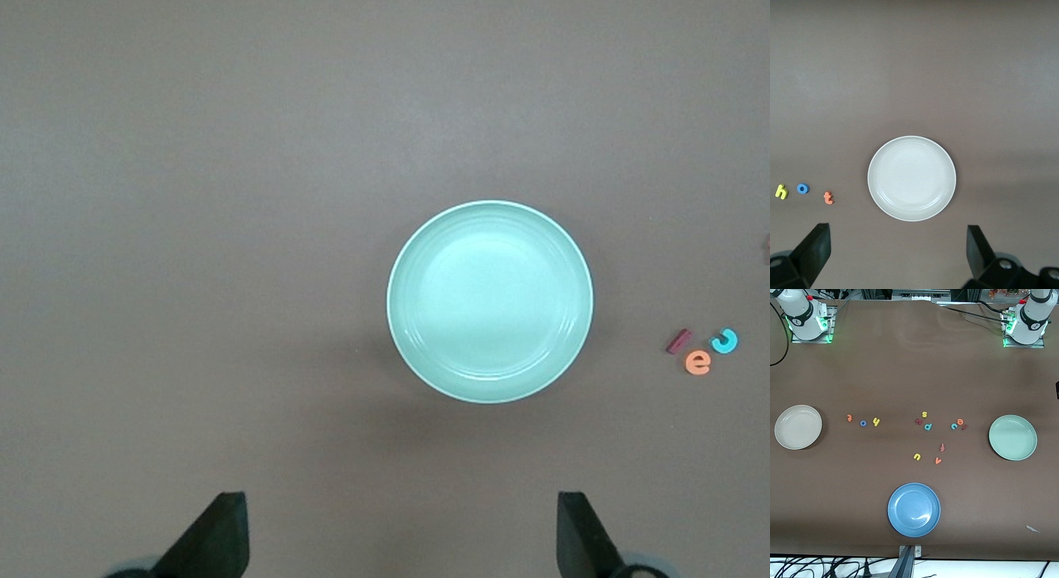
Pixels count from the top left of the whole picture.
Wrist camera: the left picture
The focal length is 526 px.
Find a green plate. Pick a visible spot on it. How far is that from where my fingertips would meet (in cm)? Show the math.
Where the fingertips would meet: at (404, 503), depth ≈ 16.4 cm
Green plate: at (489, 302), depth ≈ 52.0 cm
Ahead = object depth − fingertip depth = 52.0 − 16.4 = 35.6 cm
Right of the fingertips ≈ 6.2 cm
Down from the fingertips ≈ -6.5 cm
Distance = √(ahead² + right² + down²) = √(35.6² + 6.2² + (-6.5)²) = 36.7 cm
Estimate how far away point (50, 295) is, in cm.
53.5
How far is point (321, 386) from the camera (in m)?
0.544
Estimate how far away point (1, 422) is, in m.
0.558
